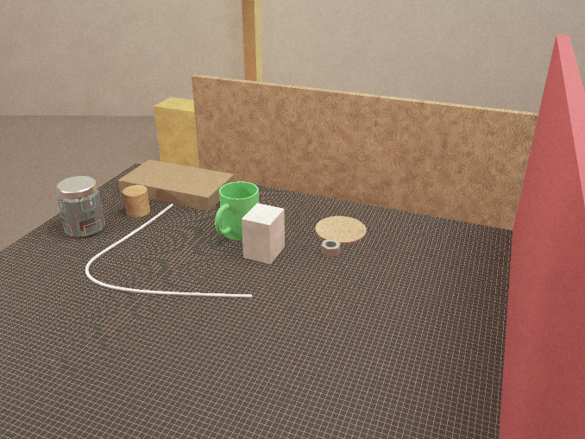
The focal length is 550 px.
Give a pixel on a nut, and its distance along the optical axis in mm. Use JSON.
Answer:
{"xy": [330, 247], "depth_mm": 1013}

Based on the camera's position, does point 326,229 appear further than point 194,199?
No

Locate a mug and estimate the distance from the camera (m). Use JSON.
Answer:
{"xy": [235, 208], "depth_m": 1.031}

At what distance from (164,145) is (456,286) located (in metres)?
2.062

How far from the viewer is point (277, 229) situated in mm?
992

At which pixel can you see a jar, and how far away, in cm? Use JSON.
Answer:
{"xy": [80, 206], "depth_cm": 103.5}

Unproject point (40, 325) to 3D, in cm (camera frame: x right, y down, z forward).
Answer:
(-38.9, 16.4, 85.4)

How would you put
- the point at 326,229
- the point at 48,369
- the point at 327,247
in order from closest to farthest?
the point at 48,369, the point at 327,247, the point at 326,229

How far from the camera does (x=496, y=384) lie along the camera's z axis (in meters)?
0.754

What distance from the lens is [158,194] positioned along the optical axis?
1.196 metres

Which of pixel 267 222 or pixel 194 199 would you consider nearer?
pixel 267 222

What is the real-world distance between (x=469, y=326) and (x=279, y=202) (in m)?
0.502

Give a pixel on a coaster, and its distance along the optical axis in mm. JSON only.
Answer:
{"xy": [341, 229], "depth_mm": 1093}

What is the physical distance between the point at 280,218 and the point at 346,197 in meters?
0.603

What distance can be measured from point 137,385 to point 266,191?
58.8 centimetres

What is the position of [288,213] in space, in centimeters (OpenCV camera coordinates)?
(-0.8, -1.3, 115.7)

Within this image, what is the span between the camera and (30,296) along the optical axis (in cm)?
91.7

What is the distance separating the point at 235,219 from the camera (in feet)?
3.423

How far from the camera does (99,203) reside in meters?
1.069

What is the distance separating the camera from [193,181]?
121.4 centimetres

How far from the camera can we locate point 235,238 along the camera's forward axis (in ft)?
3.493
